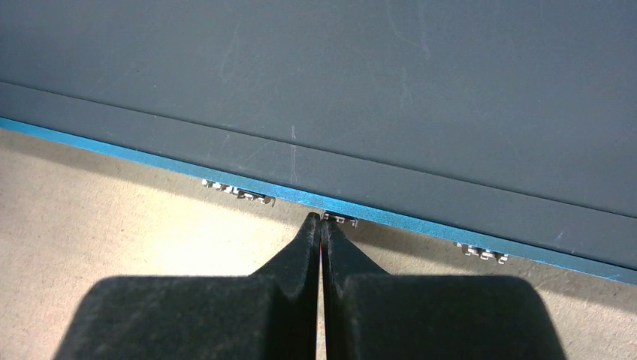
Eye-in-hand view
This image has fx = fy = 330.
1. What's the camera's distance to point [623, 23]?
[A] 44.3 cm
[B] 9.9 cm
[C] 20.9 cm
B
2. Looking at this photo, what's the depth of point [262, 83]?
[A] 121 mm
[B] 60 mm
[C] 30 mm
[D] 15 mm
A
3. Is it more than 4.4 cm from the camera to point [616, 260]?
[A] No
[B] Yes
B
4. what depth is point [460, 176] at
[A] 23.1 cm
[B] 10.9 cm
B
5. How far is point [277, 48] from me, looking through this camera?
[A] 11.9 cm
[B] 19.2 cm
A
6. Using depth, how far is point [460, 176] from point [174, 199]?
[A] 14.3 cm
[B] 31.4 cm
A
